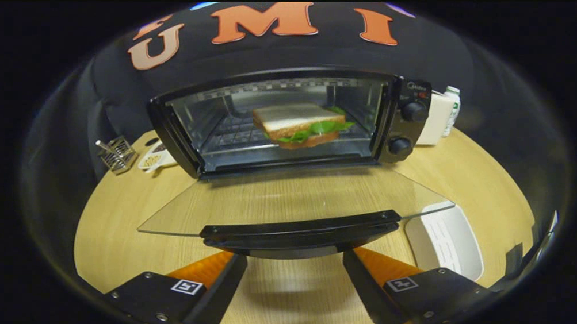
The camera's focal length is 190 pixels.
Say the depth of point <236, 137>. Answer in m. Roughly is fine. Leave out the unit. 0.35
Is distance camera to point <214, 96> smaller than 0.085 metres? no
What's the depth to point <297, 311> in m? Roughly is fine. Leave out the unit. 0.15
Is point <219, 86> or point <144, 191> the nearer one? point <219, 86>
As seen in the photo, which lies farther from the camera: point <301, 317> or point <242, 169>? point <242, 169>
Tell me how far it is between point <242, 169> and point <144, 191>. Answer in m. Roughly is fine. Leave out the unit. 0.27
